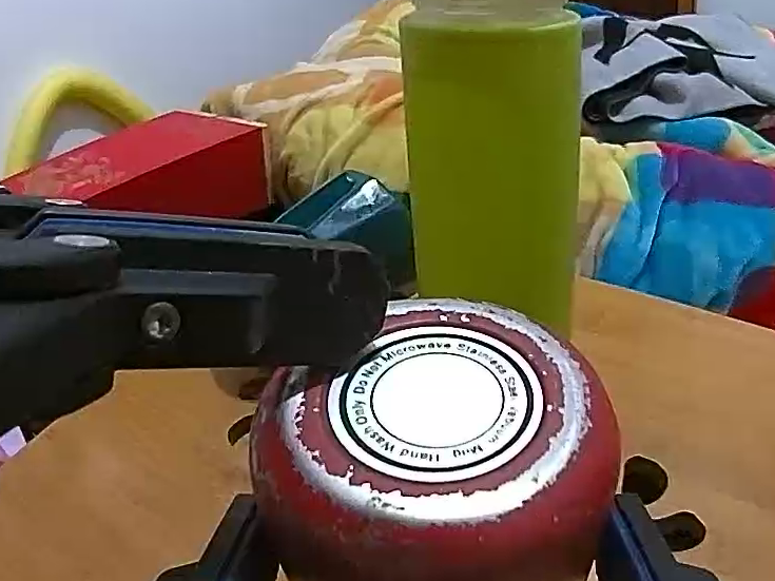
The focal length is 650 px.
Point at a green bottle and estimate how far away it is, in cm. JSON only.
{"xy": [493, 45], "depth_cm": 18.0}
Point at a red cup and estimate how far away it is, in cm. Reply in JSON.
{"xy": [434, 488], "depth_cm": 8.7}
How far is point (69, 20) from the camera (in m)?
1.108
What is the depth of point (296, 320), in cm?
9.8
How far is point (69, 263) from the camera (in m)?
0.061
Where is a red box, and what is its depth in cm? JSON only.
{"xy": [182, 160], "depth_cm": 55.2}
